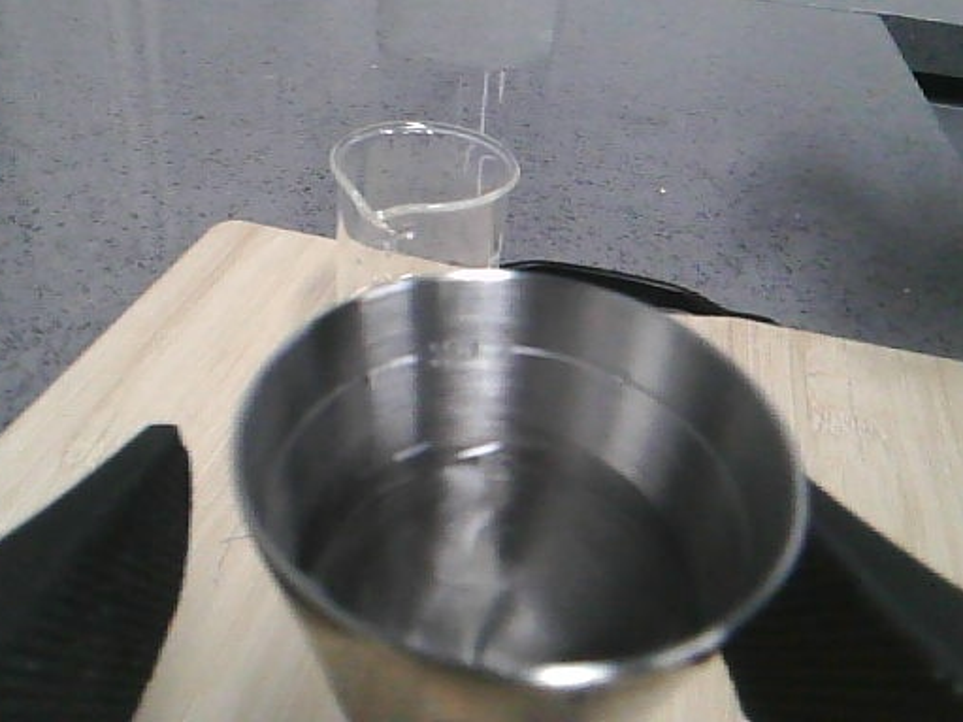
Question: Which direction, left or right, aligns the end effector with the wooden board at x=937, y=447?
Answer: Right

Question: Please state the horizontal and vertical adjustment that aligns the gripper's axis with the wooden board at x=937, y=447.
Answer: Right 0.132 m, down 0.071 m

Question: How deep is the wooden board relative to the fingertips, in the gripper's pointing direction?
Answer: Roughly 0.117 m

